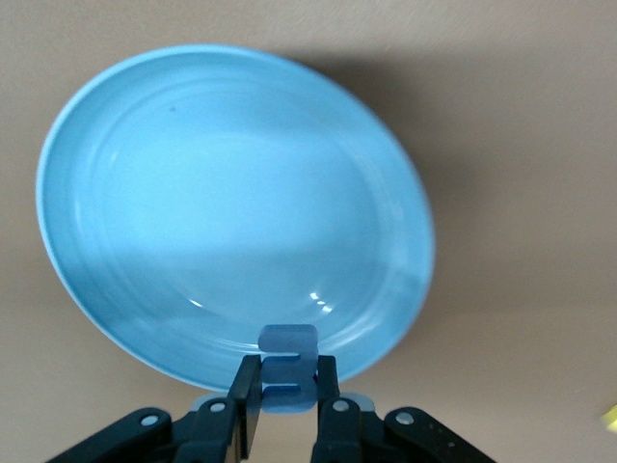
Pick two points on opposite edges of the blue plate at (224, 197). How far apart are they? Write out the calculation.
True span ≈ 19.1 cm
Opposite edges: (42, 230), (426, 199)
Apparent span = sqrt((426 - 42)^2 + (230 - 199)^2) = 385 px
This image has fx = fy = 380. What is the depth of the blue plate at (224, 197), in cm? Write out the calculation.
Depth = focal length * true span / apparent span = 380 * 19.1 / 385 = 18.9 cm
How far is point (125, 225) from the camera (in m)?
0.206
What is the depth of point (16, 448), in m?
0.328
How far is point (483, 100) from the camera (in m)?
0.172
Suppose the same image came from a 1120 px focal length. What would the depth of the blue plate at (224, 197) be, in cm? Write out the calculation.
Depth = focal length * true span / apparent span = 1120 * 19.1 / 385 = 55.6 cm
